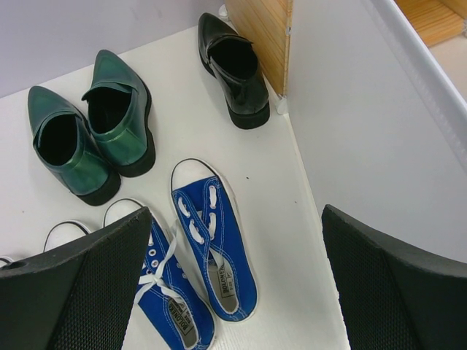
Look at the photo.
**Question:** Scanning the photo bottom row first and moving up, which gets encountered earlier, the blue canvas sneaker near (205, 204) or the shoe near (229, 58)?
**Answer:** the blue canvas sneaker

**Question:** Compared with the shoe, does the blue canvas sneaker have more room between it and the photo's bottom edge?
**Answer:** no

